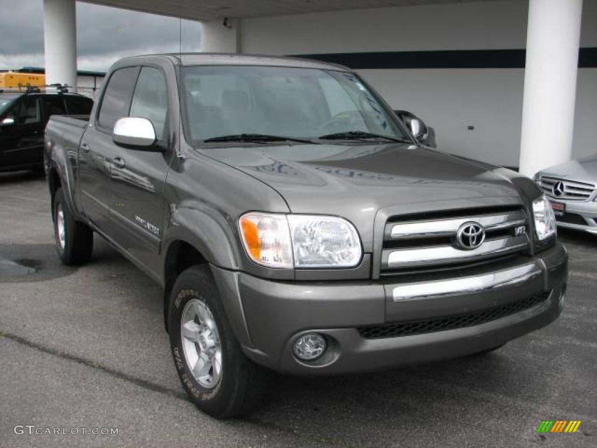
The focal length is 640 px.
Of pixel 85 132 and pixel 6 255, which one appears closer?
pixel 85 132

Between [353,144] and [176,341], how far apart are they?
1526 millimetres

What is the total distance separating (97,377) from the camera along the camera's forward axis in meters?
3.73

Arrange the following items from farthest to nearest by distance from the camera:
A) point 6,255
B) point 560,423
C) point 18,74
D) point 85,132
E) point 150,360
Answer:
point 18,74 > point 6,255 > point 85,132 > point 150,360 > point 560,423

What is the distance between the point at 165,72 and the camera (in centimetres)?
405

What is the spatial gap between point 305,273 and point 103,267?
4.00 meters

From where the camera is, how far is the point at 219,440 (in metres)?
3.04

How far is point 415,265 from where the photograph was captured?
9.21 ft

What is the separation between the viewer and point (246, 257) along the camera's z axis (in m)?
2.79

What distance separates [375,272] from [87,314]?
2.88 m

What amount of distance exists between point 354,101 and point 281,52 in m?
15.9

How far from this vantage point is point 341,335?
8.79 ft

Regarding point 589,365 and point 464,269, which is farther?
point 589,365

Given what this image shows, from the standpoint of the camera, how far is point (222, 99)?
12.8 feet

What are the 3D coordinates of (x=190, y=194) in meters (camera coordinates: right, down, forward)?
(-0.55, -0.15, 3.30)

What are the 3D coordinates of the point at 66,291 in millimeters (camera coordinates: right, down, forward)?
(-1956, 572, 5430)

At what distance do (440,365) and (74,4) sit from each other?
1788 centimetres

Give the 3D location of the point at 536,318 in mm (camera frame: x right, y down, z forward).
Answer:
(1166, 464, 3158)

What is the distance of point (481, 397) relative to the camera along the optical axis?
11.7 feet

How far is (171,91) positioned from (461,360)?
246cm

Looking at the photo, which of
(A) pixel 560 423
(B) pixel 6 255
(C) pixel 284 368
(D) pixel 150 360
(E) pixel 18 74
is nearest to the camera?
(C) pixel 284 368

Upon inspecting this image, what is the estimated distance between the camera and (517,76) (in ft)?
50.0

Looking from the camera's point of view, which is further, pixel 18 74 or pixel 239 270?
pixel 18 74
